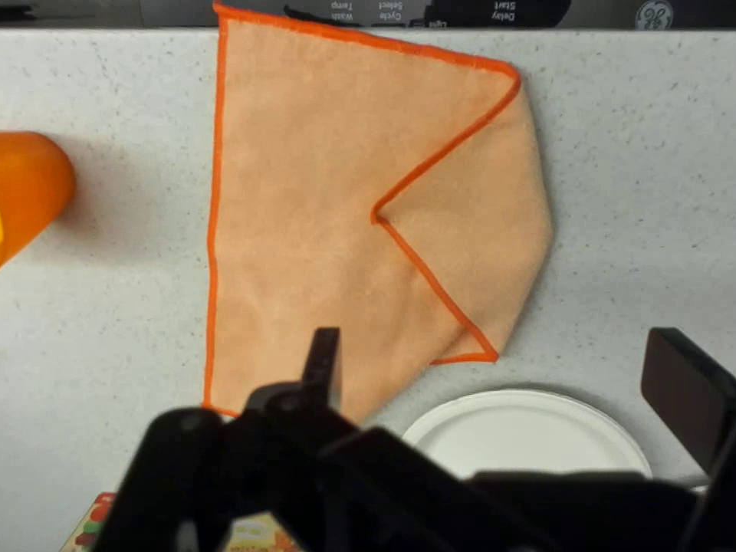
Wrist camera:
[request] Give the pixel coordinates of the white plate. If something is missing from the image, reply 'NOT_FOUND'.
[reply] column 523, row 428
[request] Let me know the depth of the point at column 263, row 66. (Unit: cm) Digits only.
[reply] 30.7
